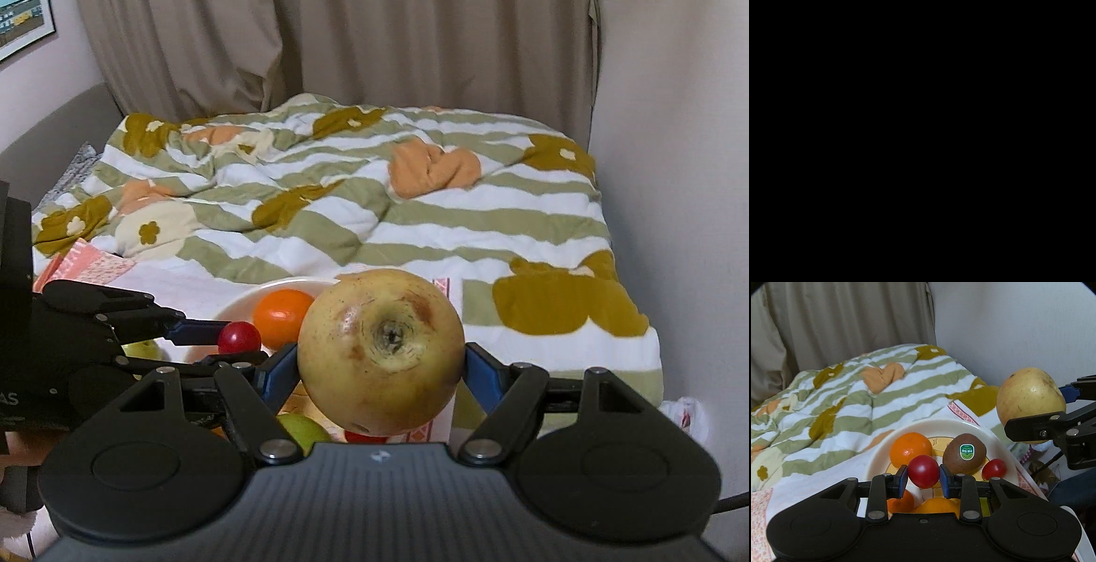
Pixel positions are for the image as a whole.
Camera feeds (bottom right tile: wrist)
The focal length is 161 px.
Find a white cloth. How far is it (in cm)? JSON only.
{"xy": [822, 482], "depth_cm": 23.2}
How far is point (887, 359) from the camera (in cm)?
88.5
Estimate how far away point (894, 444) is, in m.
0.211
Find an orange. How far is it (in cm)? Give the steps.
Location: (910, 448)
Edges: (889, 455), (929, 441)
Span in pixels = sqrt((929 - 889)^2 + (455 - 441)^2) = 42 px
Actual span ≈ 5.7 cm
Depth = focal length * actual span / span in pixels = 161 * 5.7 / 42 = 21.9 cm
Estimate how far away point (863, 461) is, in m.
0.257
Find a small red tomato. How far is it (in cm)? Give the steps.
Location: (923, 471)
Edges: (923, 454), (923, 488)
Span in pixels = 488 - 454 = 34 px
Actual span ≈ 3.1 cm
Depth = focal length * actual span / span in pixels = 161 * 3.1 / 34 = 14.7 cm
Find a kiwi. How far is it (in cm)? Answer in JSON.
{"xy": [964, 454], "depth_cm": 19.4}
